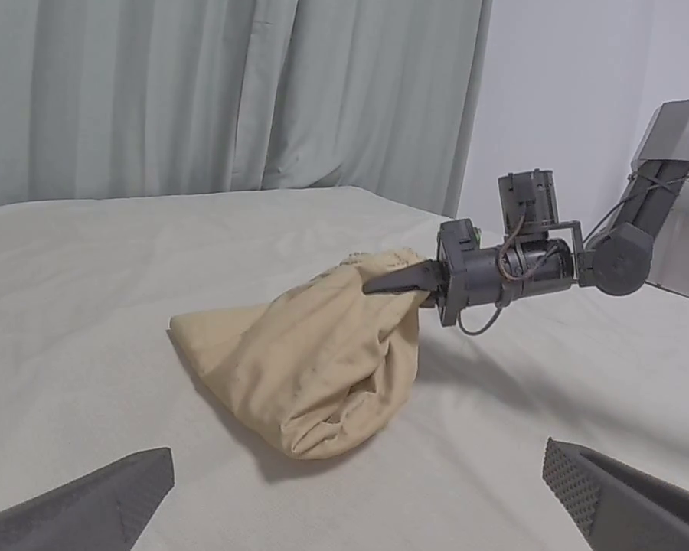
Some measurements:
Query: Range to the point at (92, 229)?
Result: Maybe 74.7 cm.
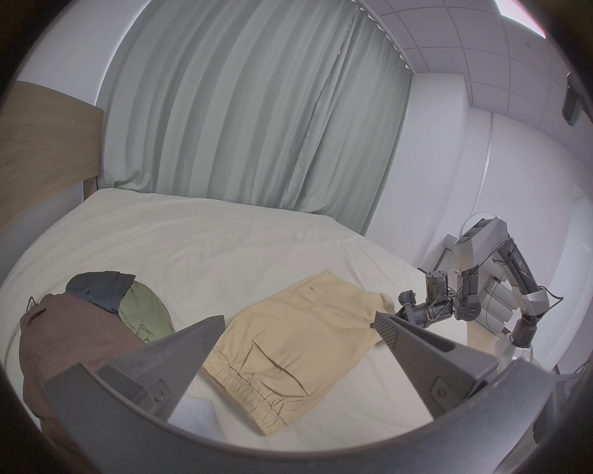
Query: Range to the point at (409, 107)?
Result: Maybe 154.7 cm.
